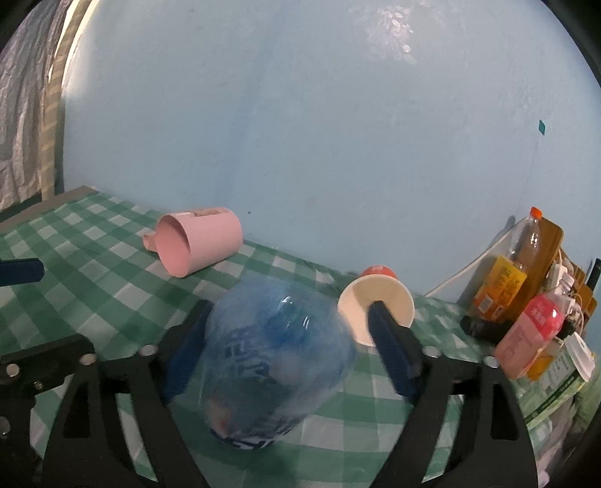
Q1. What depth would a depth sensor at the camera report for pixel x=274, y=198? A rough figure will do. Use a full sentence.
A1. The range from the camera to pixel x=274, y=198 is 36 cm.

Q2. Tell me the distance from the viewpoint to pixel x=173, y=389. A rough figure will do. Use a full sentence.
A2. In this image, the depth of pixel x=173, y=389 is roughly 6 cm.

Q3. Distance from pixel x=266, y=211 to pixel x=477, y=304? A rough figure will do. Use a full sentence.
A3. Measured in 3D, the distance from pixel x=477, y=304 to pixel x=266, y=211 is 46 cm.

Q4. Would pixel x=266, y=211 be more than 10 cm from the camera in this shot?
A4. yes

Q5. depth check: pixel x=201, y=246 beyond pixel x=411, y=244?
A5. no

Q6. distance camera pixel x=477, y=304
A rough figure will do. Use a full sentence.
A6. Along the camera's viewing axis, pixel x=477, y=304 is 36 cm out.

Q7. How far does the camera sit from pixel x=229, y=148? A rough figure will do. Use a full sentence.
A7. The z-distance from the camera to pixel x=229, y=148 is 33 cm.

